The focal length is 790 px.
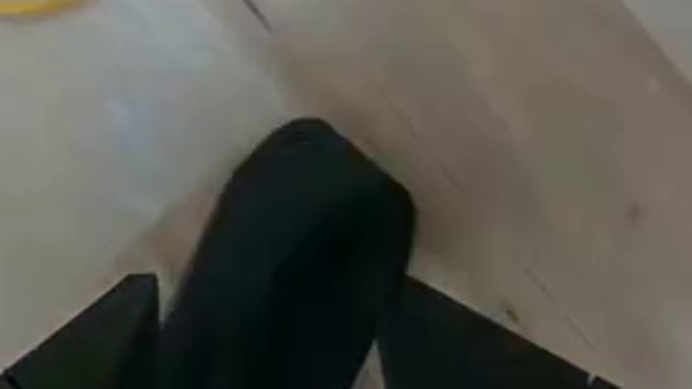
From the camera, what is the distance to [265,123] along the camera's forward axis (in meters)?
0.120

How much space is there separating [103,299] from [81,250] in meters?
0.031

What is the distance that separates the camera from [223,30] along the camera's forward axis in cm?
11.8

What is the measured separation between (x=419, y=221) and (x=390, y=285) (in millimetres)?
18

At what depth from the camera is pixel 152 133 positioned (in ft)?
0.390

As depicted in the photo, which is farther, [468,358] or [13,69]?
[13,69]

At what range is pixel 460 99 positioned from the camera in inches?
4.81

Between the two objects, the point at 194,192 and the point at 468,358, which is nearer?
the point at 468,358

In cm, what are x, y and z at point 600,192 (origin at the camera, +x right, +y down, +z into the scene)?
(3.7, 0.0, 12.5)

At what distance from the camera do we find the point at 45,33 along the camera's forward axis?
11.6cm

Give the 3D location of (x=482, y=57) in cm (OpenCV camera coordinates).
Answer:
(2.0, -2.0, 12.2)

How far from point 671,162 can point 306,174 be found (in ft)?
0.180

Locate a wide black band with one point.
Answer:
(282,299)

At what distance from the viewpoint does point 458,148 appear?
12.3cm

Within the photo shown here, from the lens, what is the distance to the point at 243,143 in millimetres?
120

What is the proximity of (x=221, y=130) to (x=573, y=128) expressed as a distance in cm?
5.2

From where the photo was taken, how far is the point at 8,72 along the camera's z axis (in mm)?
116
